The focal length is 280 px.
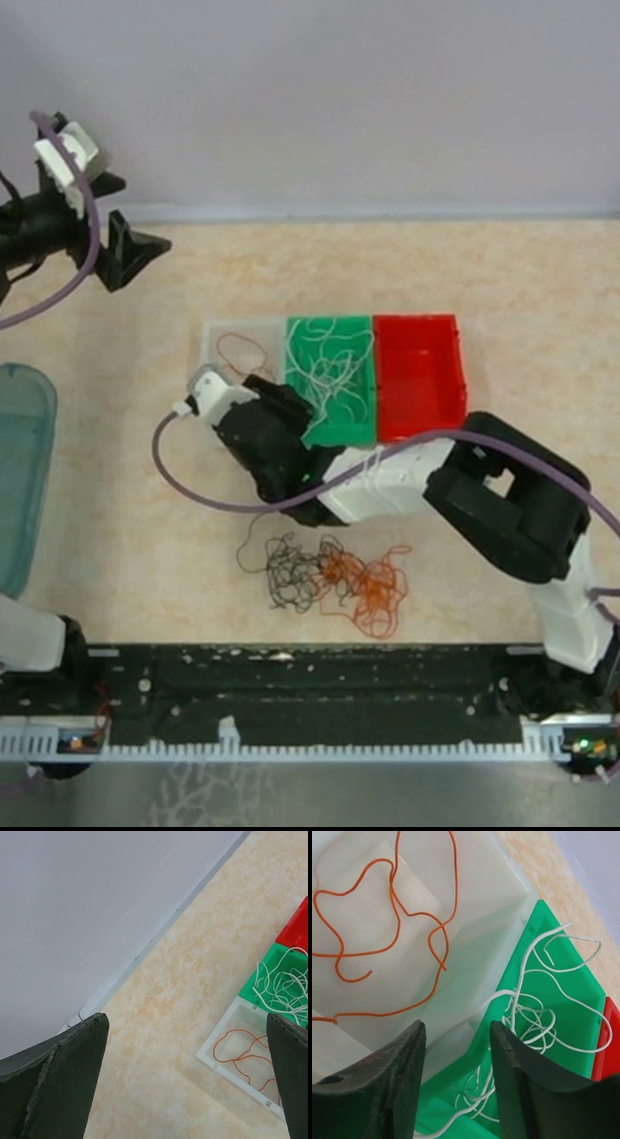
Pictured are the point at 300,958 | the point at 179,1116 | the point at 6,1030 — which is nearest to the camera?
the point at 300,958

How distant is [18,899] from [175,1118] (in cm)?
42.8

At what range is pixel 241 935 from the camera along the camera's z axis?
0.59 metres

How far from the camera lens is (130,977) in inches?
25.21

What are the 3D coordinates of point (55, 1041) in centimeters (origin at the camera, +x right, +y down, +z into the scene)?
(-3.6, 2.1, 10.7)

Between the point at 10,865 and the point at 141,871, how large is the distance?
24.9 cm

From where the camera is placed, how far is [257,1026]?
47.3 cm

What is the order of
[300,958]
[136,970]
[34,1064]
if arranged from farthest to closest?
1. [136,970]
2. [300,958]
3. [34,1064]

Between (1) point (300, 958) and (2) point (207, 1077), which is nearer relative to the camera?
(1) point (300, 958)

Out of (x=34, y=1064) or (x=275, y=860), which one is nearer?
(x=34, y=1064)

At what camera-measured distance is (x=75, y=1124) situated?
0.11 m

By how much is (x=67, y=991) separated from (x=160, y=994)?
189mm

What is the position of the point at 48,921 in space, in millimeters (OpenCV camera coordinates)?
(-175, -106, 488)

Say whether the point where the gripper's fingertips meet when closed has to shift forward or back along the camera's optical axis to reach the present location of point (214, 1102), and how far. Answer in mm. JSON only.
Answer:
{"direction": "forward", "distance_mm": 310}

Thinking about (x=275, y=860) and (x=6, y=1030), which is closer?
(x=6, y=1030)

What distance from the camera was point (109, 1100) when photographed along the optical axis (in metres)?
0.52

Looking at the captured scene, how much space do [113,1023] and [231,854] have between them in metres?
0.53

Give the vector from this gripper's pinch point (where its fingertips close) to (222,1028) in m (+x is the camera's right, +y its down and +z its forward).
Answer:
(0.092, 0.050, 0.286)

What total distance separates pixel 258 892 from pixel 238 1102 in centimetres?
46.4

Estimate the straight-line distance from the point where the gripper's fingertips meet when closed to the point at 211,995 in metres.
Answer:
0.41

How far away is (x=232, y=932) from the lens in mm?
601

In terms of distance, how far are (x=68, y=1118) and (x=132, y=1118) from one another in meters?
0.43

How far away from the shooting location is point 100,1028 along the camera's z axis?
0.14 m

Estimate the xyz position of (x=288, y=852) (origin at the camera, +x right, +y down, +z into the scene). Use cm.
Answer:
(33.5, -33.3, 65.4)

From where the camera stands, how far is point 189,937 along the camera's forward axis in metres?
0.64

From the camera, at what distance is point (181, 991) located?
577 mm

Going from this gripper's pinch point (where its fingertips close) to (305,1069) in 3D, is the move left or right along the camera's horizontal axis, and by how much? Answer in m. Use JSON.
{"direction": "right", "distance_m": 0.037}
